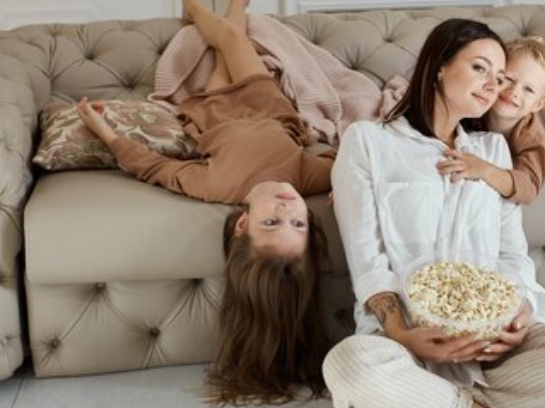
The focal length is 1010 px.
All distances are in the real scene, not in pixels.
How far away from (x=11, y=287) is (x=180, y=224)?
38 centimetres

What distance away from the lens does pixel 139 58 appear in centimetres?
278

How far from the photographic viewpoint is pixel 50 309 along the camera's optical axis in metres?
2.24

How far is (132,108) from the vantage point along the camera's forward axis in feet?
8.26

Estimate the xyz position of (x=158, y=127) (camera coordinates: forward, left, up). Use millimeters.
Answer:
(2488, 275, 187)

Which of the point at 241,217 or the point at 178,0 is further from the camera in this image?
the point at 178,0

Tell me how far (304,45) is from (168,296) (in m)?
0.86

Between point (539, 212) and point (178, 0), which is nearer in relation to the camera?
point (539, 212)

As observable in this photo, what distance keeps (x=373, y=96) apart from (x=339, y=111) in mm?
123

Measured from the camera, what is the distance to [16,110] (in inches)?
92.8

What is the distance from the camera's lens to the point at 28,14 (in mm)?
3799

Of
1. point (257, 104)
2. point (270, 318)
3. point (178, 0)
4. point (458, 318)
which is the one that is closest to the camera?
point (458, 318)

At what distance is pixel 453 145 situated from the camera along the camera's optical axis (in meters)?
2.14

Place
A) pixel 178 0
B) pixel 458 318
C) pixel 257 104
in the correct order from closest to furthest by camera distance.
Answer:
pixel 458 318 < pixel 257 104 < pixel 178 0

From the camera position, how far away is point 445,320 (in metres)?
1.76

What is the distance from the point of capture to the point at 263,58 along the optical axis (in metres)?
2.68

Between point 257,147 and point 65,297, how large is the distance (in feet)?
1.73

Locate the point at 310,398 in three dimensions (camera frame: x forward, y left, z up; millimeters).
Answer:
(2136, -80, -408)

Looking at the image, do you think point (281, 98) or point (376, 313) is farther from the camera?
point (281, 98)

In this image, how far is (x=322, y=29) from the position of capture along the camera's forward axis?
287 cm

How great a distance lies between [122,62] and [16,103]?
1.47 ft

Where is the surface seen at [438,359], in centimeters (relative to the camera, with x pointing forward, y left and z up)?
(180, -30, -28)

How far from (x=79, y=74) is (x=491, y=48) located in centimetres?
120
